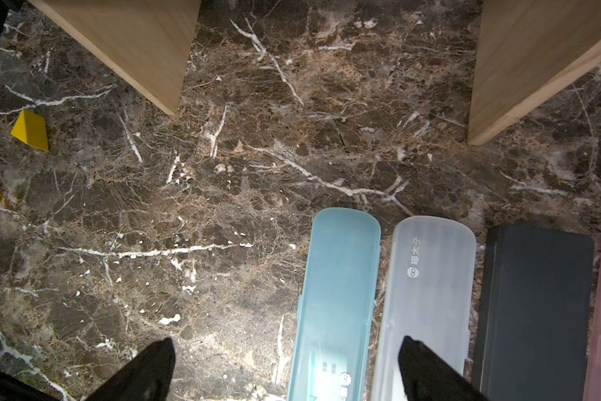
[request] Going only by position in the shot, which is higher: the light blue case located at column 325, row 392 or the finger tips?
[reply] the finger tips
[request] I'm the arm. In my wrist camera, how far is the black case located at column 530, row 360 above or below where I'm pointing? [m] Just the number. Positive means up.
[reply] -0.113
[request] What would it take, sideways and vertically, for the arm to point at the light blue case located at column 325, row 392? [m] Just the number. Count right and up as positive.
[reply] [0.042, -0.172]
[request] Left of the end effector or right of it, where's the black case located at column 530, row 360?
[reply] right
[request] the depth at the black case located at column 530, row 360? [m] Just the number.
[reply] 0.209
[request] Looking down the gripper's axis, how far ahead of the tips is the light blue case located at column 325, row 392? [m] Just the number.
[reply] 0.079
